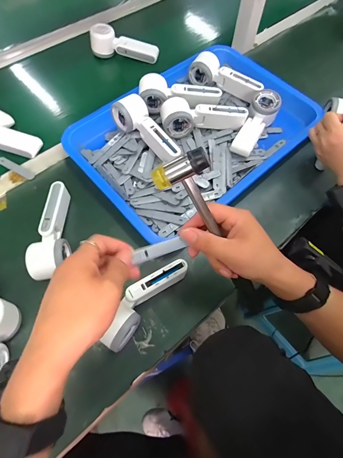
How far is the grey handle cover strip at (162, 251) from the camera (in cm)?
31.3
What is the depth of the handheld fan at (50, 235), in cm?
44.1
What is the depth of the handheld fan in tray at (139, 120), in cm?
50.3
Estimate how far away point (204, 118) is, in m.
0.495
